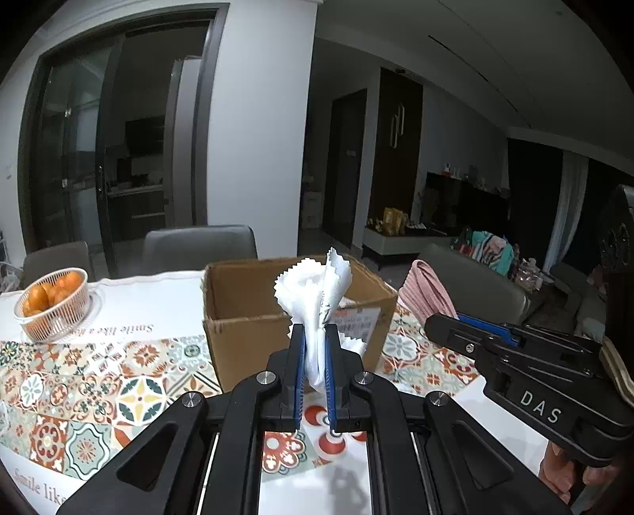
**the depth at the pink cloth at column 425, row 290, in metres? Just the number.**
0.146

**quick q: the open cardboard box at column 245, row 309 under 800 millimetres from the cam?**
Yep

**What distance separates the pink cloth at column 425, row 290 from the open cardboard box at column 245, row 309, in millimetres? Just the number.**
307

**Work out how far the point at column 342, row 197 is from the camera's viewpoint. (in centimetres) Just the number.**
322.0

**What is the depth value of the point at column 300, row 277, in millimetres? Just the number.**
147

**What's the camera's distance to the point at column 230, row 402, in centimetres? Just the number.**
6.6

